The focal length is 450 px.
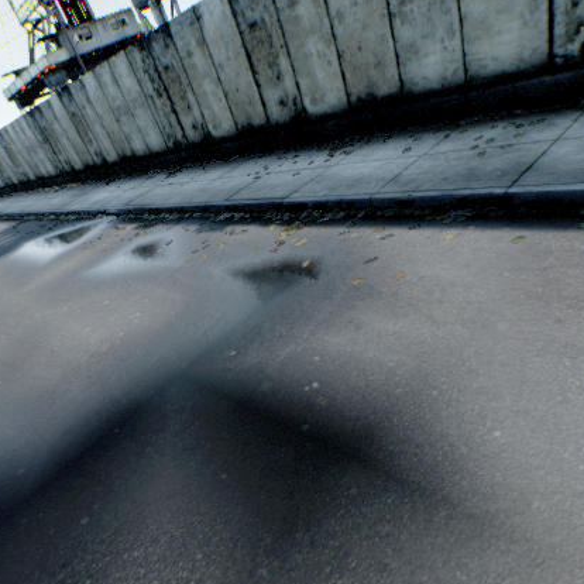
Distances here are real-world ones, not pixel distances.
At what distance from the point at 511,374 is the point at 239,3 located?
32.7 feet

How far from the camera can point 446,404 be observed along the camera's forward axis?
3.23 m

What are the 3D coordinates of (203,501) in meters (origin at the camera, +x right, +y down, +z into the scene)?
(-0.64, 1.53, 3.09)

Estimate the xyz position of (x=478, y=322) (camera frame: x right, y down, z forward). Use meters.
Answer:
(1.56, 0.28, 3.90)

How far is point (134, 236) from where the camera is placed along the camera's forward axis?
1029 cm

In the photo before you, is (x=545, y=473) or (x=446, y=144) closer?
(x=545, y=473)

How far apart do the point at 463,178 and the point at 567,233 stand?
5.99 ft

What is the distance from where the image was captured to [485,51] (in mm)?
7718

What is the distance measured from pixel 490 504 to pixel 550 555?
37 centimetres

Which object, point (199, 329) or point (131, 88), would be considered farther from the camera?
point (131, 88)

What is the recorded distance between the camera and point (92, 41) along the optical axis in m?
37.5

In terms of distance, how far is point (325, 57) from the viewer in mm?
9578

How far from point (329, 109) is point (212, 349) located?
705 centimetres

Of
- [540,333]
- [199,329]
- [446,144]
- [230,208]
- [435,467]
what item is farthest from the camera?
[230,208]

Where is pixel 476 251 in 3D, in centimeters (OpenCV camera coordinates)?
(189, -38, 491)

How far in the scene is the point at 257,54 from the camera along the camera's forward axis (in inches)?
419

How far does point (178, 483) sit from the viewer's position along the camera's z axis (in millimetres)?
3317

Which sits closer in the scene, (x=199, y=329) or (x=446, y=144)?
(x=199, y=329)

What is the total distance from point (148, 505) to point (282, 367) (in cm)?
168

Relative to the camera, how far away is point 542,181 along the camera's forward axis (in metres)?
5.36

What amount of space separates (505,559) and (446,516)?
353 millimetres

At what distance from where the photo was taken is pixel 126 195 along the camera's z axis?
555 inches

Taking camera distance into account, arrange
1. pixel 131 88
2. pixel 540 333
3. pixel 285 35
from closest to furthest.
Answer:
pixel 540 333 → pixel 285 35 → pixel 131 88
